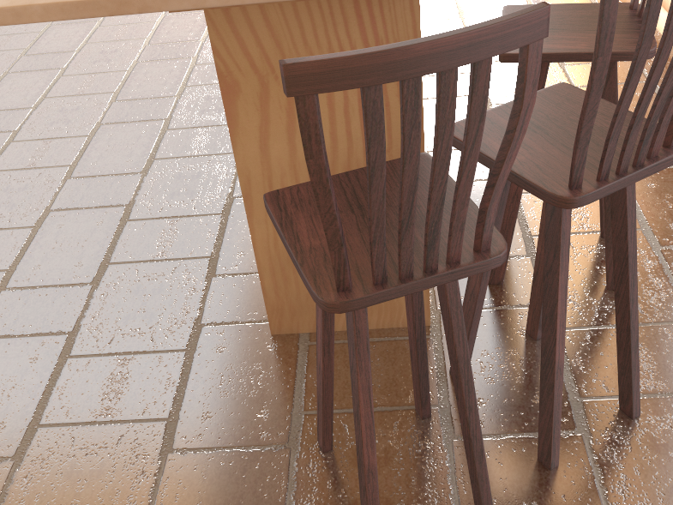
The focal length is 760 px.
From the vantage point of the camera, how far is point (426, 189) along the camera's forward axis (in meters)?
1.60

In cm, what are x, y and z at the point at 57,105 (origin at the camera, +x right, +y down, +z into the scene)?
(-155, -81, 427)

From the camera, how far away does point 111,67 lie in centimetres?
465

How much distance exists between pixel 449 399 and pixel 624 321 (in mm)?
567

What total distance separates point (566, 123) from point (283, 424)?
3.82ft

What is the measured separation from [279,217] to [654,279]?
1.59 meters

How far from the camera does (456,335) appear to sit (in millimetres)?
1581

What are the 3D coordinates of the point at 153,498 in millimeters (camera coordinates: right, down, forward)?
(-500, 674, 2075)

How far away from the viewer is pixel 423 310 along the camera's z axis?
1.87 metres

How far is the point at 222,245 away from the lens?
3.02 m

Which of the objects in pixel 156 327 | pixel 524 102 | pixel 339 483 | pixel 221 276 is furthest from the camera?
pixel 221 276

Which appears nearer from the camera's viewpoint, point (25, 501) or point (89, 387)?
point (25, 501)

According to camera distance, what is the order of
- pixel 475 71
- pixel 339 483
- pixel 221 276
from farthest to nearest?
1. pixel 221 276
2. pixel 339 483
3. pixel 475 71

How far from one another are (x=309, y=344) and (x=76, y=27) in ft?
12.4

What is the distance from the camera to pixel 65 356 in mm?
2583

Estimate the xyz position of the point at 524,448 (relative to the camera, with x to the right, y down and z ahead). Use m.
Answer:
(0.52, 0.54, 2.08)

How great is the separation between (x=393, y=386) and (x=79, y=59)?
3.46 meters

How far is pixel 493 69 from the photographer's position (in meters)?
4.08

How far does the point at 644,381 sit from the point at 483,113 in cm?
141

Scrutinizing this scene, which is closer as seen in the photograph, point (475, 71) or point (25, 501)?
point (475, 71)

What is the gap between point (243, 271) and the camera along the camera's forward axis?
2.87 metres

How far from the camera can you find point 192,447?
7.24 feet

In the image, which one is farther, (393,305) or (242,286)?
(242,286)
